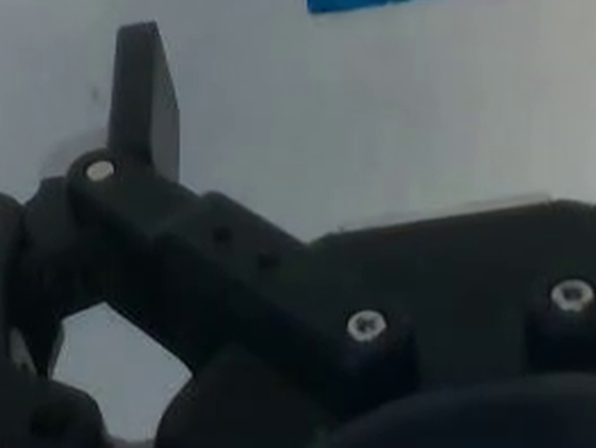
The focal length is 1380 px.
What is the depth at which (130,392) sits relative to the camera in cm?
52.5

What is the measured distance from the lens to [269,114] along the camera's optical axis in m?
0.43

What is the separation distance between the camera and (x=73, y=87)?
427mm

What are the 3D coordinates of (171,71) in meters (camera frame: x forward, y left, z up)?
(0.423, 0.039, 0.047)

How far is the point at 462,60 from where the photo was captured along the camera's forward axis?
41.8cm

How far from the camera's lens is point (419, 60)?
41.8cm

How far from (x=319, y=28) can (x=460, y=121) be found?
5.6 centimetres

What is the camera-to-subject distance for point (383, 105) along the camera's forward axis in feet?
1.41

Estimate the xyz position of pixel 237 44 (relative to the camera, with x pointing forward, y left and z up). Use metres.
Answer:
(0.415, 0.018, 0.054)

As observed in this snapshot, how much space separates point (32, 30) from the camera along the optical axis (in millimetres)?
413

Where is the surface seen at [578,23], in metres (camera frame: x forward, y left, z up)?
(0.409, -0.082, 0.059)

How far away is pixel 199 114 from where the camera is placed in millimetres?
434

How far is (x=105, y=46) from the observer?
1.368 feet
